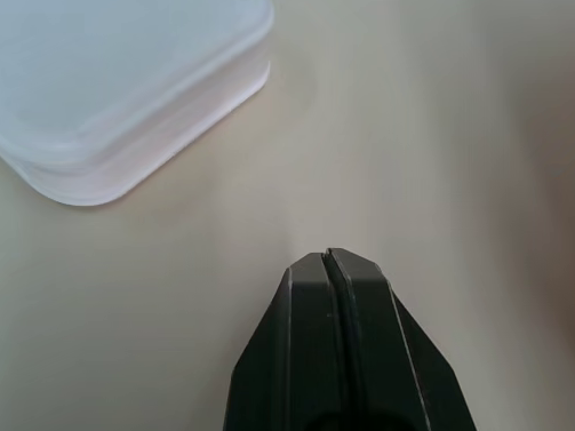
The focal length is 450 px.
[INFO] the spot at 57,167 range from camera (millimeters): 101
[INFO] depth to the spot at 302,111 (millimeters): 146
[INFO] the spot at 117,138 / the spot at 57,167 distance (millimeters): 14
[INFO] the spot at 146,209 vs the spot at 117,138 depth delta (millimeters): 20
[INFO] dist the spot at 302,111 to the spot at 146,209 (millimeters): 58
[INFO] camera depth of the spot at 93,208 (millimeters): 122
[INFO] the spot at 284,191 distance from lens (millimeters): 131
